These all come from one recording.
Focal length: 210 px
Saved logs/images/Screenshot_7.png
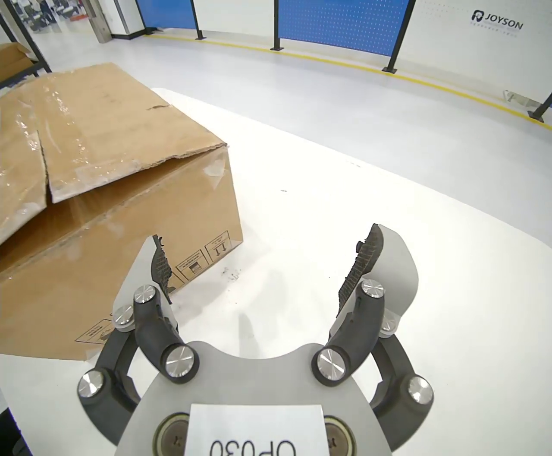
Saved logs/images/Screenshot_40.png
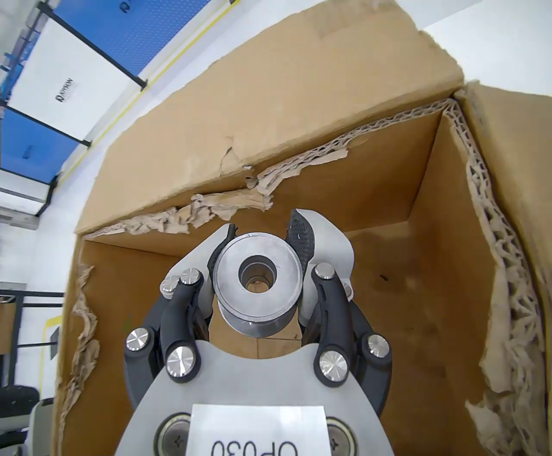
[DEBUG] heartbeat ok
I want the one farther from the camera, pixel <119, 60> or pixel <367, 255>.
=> pixel <119, 60>
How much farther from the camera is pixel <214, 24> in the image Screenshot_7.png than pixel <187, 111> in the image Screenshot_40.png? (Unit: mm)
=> 2708 millimetres
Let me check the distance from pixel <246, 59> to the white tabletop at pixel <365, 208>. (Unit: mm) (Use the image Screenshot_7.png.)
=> roughly 2932 millimetres
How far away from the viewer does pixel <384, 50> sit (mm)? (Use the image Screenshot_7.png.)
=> roughly 2035 millimetres
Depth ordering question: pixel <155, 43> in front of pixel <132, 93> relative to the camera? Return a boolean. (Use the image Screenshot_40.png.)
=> true
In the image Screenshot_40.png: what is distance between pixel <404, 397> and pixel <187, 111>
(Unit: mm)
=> roughly 288 millimetres
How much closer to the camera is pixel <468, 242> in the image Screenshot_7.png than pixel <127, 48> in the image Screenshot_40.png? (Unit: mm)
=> 1833 millimetres
